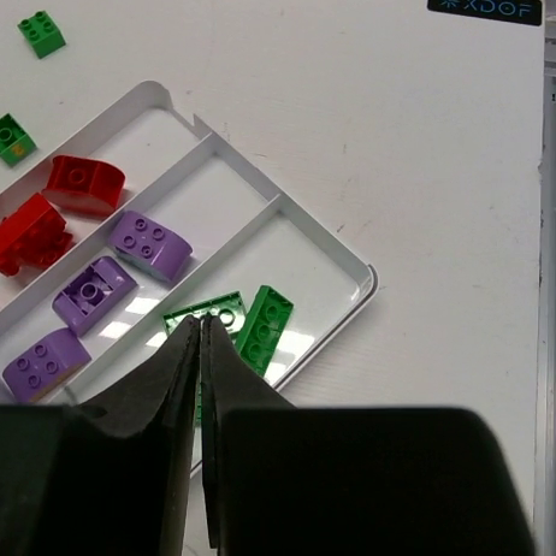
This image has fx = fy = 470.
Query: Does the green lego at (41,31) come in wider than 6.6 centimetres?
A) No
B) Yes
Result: A
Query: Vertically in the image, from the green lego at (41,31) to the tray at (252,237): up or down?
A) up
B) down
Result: B
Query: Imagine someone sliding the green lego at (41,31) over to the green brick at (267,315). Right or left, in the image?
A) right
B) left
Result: A
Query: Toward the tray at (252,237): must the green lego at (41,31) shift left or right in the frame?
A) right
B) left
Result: A
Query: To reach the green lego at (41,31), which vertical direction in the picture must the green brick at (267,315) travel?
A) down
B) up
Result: B
